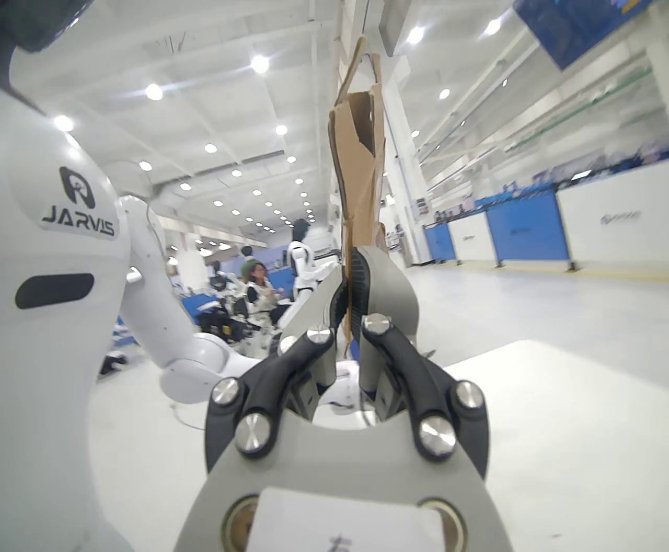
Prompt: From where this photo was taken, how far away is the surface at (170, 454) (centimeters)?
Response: It's about 167.7 centimeters away.

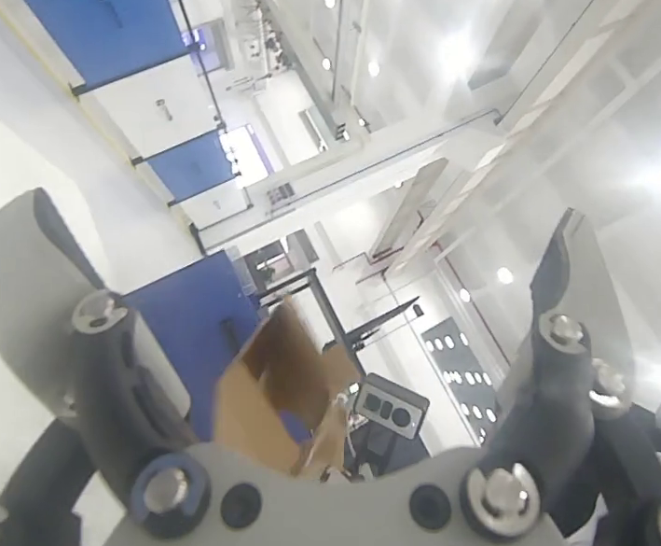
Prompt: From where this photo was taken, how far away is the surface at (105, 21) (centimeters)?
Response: It's about 318.7 centimeters away.

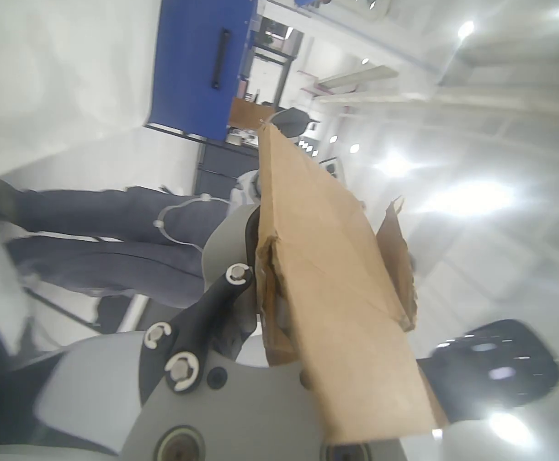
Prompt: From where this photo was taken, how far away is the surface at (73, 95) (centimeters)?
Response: It's about 26.1 centimeters away.

